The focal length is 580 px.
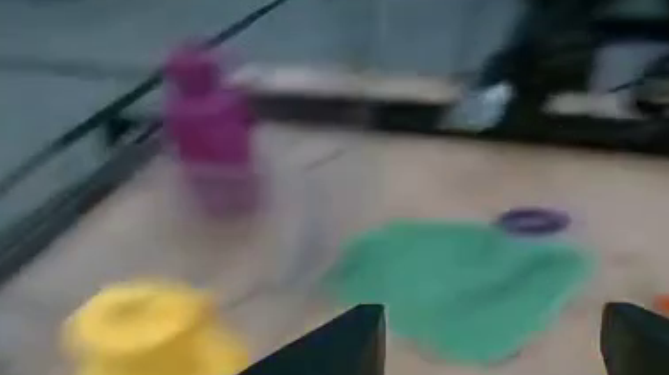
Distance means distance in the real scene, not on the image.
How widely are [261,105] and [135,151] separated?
0.541ft

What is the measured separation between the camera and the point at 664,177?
0.599m

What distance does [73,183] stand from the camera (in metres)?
0.633

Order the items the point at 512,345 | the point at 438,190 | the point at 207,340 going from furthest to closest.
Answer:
the point at 438,190
the point at 512,345
the point at 207,340

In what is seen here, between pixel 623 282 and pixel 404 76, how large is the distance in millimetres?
431

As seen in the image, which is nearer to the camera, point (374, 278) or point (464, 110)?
point (374, 278)

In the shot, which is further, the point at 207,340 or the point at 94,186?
the point at 94,186

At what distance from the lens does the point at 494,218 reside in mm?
557

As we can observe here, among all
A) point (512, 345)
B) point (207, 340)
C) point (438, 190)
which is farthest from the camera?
point (438, 190)

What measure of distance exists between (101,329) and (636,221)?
0.487 metres

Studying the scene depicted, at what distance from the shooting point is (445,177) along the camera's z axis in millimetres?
620

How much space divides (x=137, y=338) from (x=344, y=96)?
1.729 ft

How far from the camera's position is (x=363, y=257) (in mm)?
522

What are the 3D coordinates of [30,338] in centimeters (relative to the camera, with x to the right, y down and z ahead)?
(-23.2, 11.8, 47.2)

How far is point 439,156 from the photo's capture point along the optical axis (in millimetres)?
654

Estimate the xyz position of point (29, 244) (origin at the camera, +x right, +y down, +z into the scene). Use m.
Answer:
(-0.271, 0.054, 0.558)

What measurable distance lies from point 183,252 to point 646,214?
456 millimetres

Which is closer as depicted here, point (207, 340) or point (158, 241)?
point (207, 340)

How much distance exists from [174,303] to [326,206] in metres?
0.298

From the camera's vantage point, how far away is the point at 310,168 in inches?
25.32

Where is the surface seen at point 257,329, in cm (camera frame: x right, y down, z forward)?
(-6.0, 11.3, 46.0)

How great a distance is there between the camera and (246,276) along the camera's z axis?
1.677 feet

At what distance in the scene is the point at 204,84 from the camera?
52.4 centimetres
